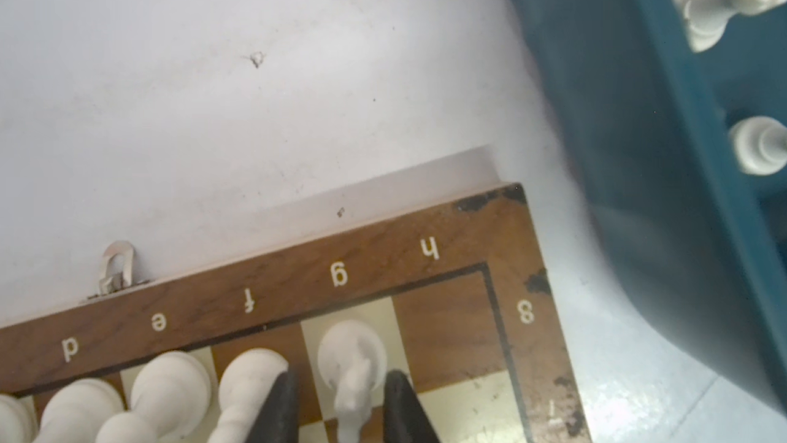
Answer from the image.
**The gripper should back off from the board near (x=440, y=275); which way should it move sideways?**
left

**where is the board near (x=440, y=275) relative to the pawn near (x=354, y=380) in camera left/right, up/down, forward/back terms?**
right: 0.02 m, up: 0.01 m, forward: 0.03 m

